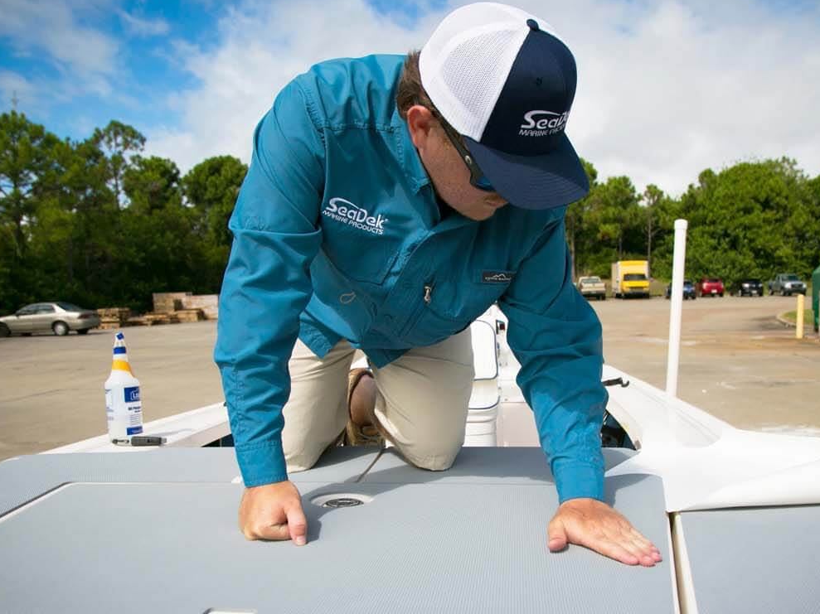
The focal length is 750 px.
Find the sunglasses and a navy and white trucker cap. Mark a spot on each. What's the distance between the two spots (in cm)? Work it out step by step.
Sunglasses: pixel (464, 156), depth ≈ 96.5 cm
Navy and white trucker cap: pixel (507, 100), depth ≈ 88.7 cm
Gap in the image plane ≈ 7.1 cm
Depth gap = 96.5 − 88.7 = 7.8 cm
Distance = √(gap in the image plane² + depth gap²) = √(7.1² + 7.8²) = 10.5 cm
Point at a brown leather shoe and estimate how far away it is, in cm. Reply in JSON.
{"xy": [354, 427], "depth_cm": 164.8}
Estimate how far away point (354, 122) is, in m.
1.05
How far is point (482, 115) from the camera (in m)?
0.90
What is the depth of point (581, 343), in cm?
113.9
